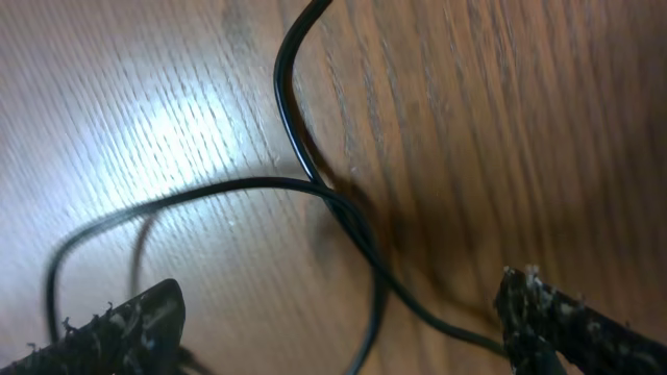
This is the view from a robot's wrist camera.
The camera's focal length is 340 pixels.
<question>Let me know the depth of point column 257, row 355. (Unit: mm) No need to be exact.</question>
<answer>166 millimeters</answer>
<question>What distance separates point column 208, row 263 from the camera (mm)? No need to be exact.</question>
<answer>158 millimeters</answer>
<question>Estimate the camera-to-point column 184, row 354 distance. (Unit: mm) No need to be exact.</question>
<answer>171 millimeters</answer>
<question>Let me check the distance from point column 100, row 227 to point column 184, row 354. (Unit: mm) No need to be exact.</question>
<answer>76 millimeters</answer>
